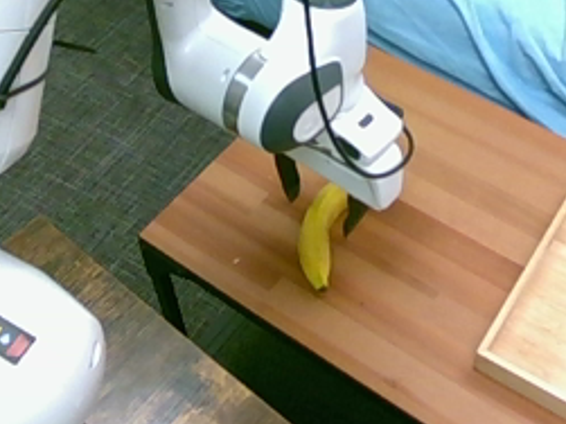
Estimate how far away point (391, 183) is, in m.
0.987
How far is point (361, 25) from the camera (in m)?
0.889
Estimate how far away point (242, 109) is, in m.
0.848
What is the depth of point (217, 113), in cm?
86.5
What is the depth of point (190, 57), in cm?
85.6
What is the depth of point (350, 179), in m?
1.011
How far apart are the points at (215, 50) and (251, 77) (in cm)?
4.8
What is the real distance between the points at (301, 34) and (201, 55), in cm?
9.6
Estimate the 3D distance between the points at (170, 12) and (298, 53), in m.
0.126
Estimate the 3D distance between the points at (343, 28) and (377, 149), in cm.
15.0
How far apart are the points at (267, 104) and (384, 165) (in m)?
0.188
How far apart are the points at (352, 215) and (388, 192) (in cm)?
8.8
